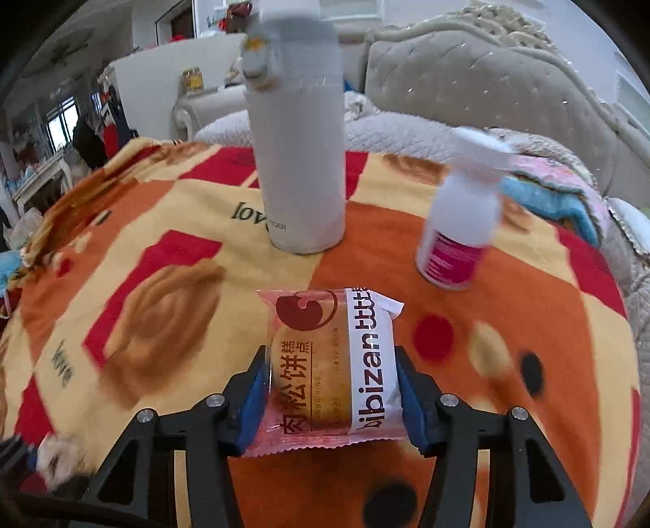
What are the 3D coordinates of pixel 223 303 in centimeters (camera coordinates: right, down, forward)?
(-7.2, 1.1, 16.5)

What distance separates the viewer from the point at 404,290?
16.6 centimetres

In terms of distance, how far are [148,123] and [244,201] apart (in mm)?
1507

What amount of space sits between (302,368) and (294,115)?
0.13 metres

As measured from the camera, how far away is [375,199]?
238 millimetres

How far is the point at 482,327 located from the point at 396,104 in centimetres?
134.8

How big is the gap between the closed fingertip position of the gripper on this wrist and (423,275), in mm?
92

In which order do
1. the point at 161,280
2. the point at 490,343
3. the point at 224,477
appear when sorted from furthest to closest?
the point at 161,280 → the point at 490,343 → the point at 224,477

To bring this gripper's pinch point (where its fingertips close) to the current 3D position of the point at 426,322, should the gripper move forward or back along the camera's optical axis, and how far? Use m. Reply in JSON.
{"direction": "forward", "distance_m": 0.020}

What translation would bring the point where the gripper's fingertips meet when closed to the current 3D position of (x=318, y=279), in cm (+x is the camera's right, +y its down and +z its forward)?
(-0.7, -4.3, 4.5)

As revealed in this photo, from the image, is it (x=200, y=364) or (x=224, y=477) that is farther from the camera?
(x=200, y=364)

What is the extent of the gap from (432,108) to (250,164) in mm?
1137

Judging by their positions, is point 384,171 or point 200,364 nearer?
point 200,364

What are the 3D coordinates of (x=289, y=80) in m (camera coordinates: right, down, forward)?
(-0.020, -0.111, 0.098)

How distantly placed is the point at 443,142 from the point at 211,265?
0.88m

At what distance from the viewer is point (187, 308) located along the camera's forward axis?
0.16m

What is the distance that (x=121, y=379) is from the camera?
0.12m

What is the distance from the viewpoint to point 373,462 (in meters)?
0.10

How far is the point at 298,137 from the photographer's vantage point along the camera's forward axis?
0.13m

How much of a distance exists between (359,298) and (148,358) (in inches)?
5.80

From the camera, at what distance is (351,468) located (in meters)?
0.10

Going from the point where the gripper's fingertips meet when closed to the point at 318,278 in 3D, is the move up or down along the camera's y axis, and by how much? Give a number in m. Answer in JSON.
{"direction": "up", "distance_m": 0.043}

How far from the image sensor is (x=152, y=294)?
173mm

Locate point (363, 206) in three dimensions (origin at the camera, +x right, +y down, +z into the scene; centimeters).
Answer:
(3.6, -7.9, 23.0)

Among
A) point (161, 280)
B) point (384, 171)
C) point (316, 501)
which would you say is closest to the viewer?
point (316, 501)

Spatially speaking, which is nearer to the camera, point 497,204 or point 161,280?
point 497,204

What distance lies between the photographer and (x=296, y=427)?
0.09m
